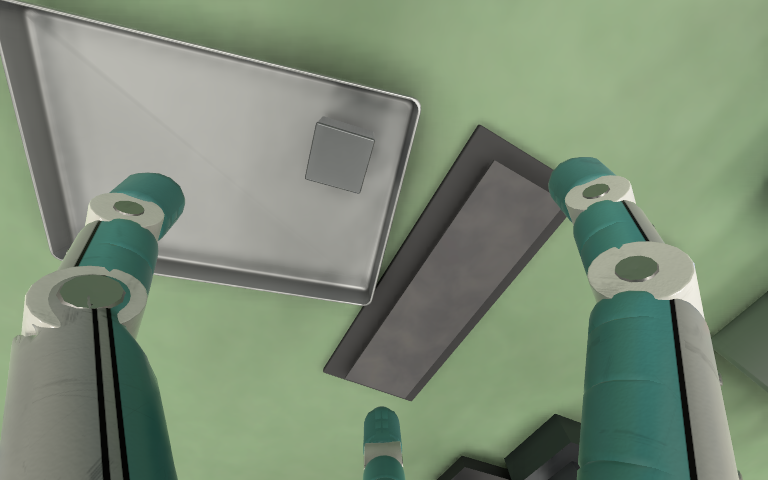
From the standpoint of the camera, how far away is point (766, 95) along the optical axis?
0.316 metres

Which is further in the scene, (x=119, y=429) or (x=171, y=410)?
(x=171, y=410)

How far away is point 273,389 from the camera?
0.466m

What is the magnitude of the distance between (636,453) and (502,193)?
0.299 meters

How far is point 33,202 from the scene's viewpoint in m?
0.330

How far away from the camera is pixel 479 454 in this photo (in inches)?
22.08

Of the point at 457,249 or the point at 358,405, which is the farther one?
the point at 358,405

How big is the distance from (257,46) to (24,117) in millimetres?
198

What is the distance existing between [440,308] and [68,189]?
39.8 cm

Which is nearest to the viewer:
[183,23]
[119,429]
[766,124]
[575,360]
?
[119,429]

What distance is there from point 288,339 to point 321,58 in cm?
32.4

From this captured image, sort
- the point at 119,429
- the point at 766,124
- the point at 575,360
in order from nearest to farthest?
the point at 119,429
the point at 766,124
the point at 575,360

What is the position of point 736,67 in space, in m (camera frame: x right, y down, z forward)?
(0.322, -0.158, 0.303)

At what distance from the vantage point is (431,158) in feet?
1.077

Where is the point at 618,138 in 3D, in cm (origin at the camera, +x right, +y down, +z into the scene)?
(23.2, -10.0, 32.8)

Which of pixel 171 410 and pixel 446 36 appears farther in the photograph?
pixel 171 410

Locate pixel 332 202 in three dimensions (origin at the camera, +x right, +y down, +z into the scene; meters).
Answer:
(-0.053, -0.039, 0.341)

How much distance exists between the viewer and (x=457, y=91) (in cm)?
30.2

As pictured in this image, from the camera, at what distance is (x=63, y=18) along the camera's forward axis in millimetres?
260

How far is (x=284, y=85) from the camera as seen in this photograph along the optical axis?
11.42 inches

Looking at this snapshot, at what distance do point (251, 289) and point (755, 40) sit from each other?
0.546 meters

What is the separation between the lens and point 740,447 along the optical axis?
0.589 meters

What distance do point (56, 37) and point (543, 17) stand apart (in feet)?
1.304
